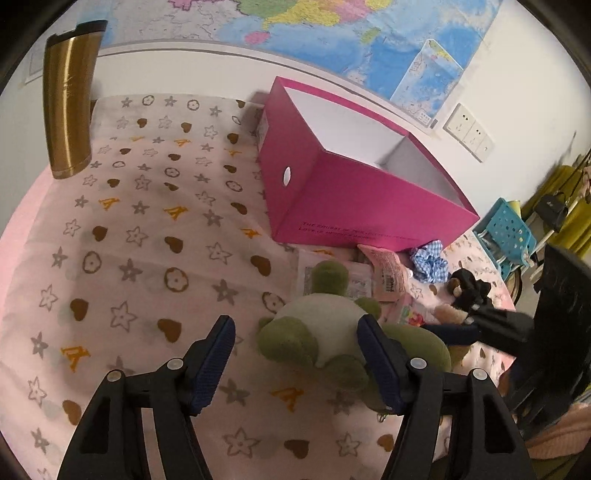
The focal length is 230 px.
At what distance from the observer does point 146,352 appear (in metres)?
0.117

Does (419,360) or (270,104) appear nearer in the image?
(419,360)

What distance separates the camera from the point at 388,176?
17.0 cm

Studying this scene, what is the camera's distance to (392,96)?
1.098 feet

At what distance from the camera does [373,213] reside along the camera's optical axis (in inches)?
8.30

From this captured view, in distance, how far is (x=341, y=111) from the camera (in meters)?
0.329

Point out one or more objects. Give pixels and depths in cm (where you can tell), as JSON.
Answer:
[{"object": "gold tumbler", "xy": [70, 103]}, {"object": "dark plush toy", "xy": [465, 288], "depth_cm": 26.4}, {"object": "blue basket", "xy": [506, 233]}, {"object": "pink patterned bedspread", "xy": [148, 229], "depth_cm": 17.1}, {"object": "open pink box", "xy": [355, 192], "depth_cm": 18.2}]

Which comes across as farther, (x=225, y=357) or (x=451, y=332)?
(x=451, y=332)

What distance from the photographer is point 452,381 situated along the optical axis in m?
0.063

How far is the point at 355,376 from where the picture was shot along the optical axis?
0.356ft

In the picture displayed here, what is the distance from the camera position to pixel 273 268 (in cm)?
19.9

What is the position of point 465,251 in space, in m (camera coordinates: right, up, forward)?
(0.378, 0.018, 0.407)

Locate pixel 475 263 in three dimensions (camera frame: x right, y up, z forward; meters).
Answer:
(0.406, -0.008, 0.402)

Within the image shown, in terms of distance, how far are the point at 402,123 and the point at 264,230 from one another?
1.339 feet

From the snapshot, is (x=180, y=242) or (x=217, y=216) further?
(x=217, y=216)

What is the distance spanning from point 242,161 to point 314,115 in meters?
0.159

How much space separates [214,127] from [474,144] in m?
0.649

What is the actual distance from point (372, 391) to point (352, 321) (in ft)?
0.146
